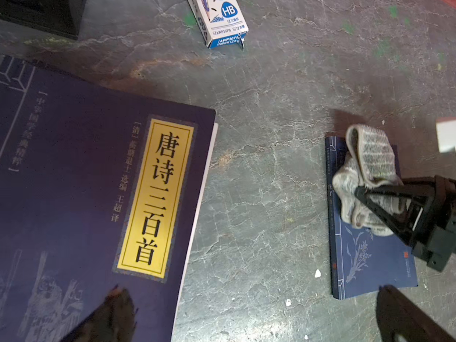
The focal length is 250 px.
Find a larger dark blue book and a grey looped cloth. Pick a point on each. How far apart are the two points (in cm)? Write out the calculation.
Larger dark blue book: at (65, 212), depth ~ 15.1 cm
Grey looped cloth: at (367, 168), depth ~ 29.7 cm
Gap in the image plane ~ 25.1 cm
Depth gap = 29.7 - 15.1 = 14.6 cm
Straight-line distance = sqrt(gap in the image plane**2 + depth gap**2) = sqrt(25.1**2 + 14.6**2) = 29.0 cm
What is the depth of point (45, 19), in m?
0.19
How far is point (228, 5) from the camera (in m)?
0.27
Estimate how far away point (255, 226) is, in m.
0.27
